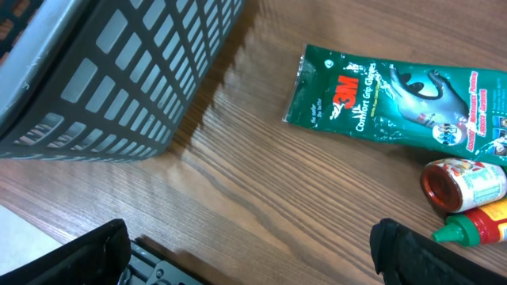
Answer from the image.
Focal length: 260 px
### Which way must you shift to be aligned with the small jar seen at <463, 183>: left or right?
Right!

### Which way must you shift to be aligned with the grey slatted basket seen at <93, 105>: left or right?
Left!

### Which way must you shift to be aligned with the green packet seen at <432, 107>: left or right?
Right!

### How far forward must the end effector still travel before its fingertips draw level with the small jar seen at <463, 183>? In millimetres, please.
That'd be 176 millimeters.

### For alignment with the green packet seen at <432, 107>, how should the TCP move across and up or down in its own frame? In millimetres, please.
Shift 238 millimeters right and 35 millimeters down.

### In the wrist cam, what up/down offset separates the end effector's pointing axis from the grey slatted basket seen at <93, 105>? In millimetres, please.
18 millimeters up in the wrist view.

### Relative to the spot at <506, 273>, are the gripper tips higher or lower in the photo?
In the photo, the gripper tips appear higher than the spot at <506, 273>.

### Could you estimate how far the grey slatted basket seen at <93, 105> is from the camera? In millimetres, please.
About 175 millimeters.

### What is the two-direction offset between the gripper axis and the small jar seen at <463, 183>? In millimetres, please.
Go 246 millimeters right and 101 millimeters down.

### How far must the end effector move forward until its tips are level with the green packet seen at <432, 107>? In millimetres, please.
Approximately 257 millimeters.

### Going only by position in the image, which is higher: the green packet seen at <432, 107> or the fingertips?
In the image, the green packet seen at <432, 107> appears higher than the fingertips.

